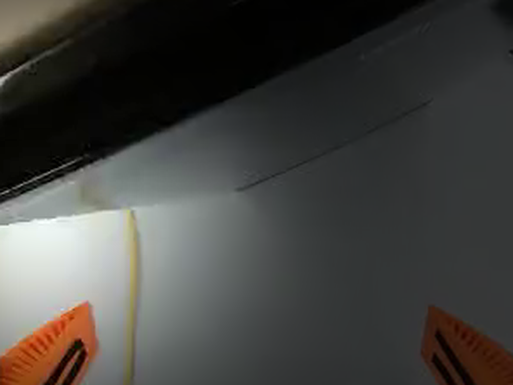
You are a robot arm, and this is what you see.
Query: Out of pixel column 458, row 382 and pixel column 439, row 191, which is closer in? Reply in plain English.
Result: Pixel column 458, row 382 is closer.
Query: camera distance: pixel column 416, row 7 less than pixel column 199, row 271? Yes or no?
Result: Yes.
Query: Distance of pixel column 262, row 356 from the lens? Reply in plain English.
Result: Its depth is about 37.0 in.
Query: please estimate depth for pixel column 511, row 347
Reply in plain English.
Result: It's roughly 34.9 in from the lens.
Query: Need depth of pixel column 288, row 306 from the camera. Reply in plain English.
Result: It's roughly 36.6 in from the lens.
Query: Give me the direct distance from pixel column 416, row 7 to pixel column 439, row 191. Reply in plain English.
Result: Best guess: 32.4 in.
